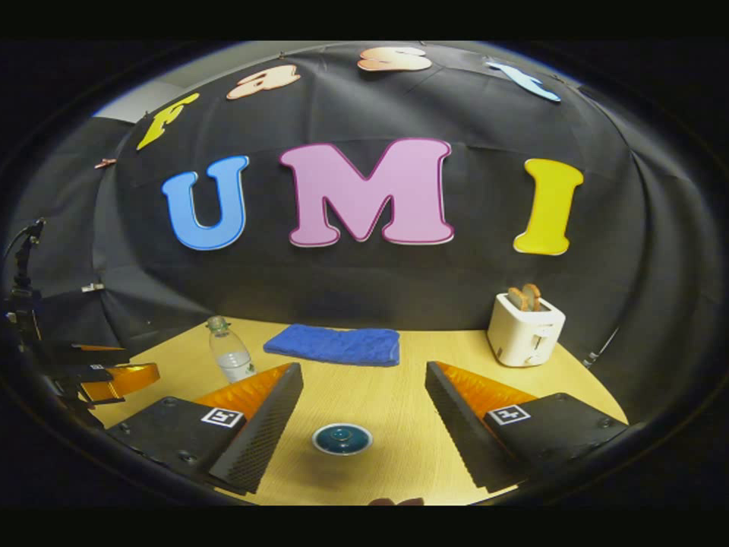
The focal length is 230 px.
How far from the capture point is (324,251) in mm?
546

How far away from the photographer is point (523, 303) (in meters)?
0.433

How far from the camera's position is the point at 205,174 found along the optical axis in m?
0.476

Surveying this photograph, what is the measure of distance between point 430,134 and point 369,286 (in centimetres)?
44.8

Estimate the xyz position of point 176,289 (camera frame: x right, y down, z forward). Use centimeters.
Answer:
(-72.4, 5.0, 64.6)

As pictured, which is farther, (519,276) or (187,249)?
(187,249)

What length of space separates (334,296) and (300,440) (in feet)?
1.342

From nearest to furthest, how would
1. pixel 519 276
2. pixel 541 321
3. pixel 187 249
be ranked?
1. pixel 541 321
2. pixel 519 276
3. pixel 187 249

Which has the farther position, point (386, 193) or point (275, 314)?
point (275, 314)

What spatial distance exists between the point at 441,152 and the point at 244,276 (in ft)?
2.074

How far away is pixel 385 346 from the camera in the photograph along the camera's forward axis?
21.75 inches

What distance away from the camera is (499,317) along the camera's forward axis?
1.627 ft

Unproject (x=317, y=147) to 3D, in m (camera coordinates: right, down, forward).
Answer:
(-0.104, -0.327, 0.430)

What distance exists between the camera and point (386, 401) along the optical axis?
1.228 ft

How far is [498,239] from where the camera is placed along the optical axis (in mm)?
464

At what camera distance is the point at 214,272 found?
0.611 metres

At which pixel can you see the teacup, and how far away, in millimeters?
[341, 439], 265 millimeters

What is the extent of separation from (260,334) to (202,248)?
364 mm

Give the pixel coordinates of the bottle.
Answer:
(229, 352)
